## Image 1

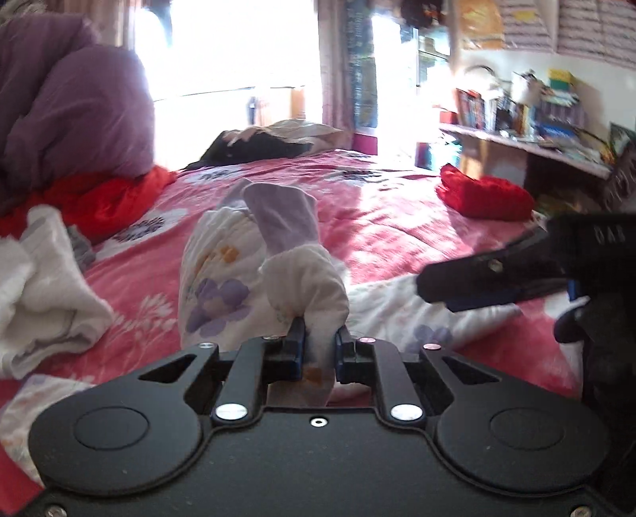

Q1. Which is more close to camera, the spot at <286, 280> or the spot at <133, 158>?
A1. The spot at <286, 280>

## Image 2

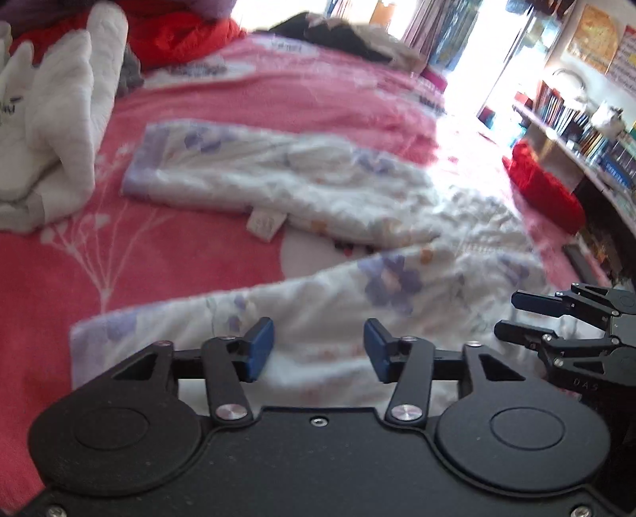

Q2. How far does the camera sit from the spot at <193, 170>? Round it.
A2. 0.22 m

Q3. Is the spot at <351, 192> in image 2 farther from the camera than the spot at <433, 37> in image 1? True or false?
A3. False

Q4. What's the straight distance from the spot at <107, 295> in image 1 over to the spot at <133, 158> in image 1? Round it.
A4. 0.40 m

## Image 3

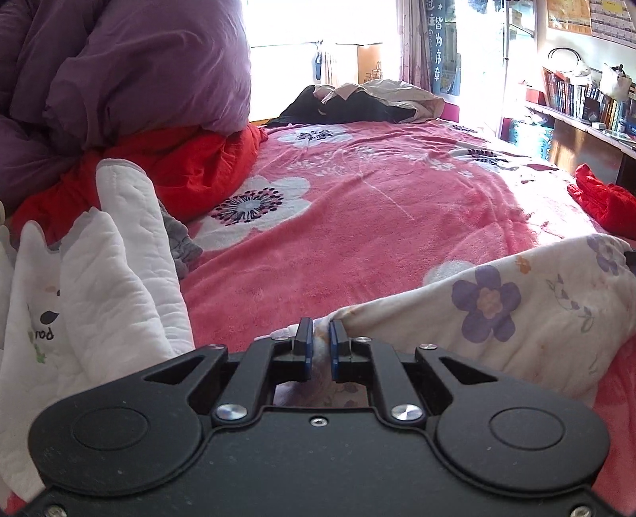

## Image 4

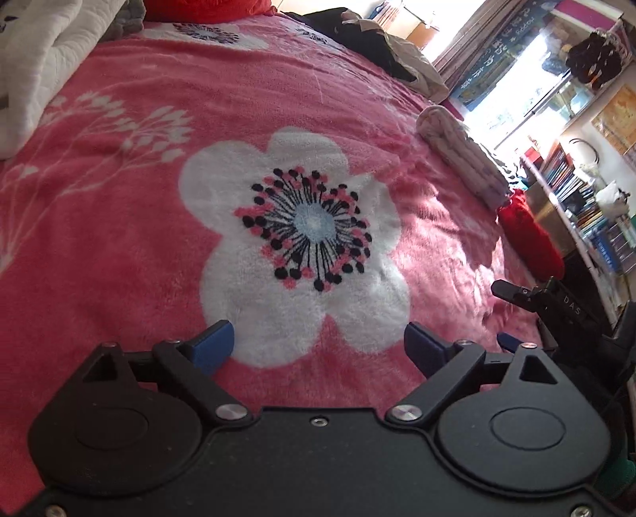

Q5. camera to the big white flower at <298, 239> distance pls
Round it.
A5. 0.22 m

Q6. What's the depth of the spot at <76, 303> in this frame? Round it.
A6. 0.11 m

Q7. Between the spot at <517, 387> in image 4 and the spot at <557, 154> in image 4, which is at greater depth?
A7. The spot at <557, 154> in image 4

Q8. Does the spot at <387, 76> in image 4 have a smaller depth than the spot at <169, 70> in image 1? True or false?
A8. True

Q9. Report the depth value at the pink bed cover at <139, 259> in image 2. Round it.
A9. 0.17 m

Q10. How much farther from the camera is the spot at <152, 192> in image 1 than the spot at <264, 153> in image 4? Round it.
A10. 0.42 m

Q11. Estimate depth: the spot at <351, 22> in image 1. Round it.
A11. 1.87 m

